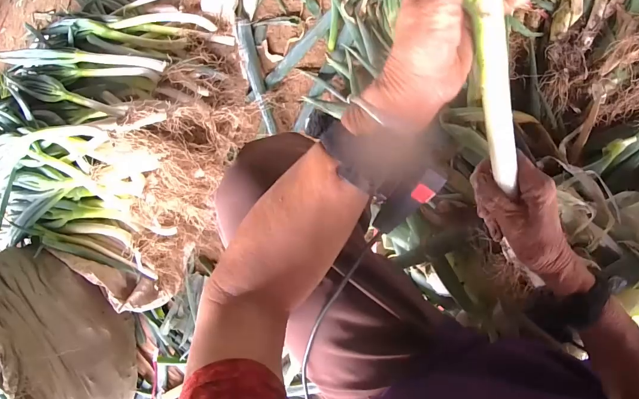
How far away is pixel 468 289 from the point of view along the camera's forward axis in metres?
0.53

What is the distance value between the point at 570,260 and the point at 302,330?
26.8 centimetres

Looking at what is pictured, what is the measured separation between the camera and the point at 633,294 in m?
0.42

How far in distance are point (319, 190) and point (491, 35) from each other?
0.18m

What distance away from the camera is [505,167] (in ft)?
0.97

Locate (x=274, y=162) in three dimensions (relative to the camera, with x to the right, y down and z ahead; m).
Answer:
(-0.043, -0.034, 0.348)

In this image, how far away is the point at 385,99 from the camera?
0.25m

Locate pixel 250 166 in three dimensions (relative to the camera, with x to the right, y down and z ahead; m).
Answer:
(-0.069, -0.031, 0.358)

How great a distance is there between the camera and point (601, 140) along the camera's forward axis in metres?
0.51

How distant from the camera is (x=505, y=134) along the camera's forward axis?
0.28 meters

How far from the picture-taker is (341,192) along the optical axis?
0.873 ft

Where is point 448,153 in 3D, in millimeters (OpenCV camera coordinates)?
(207, -75, 565)

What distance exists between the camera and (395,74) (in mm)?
242

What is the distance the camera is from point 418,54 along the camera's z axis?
0.23 metres
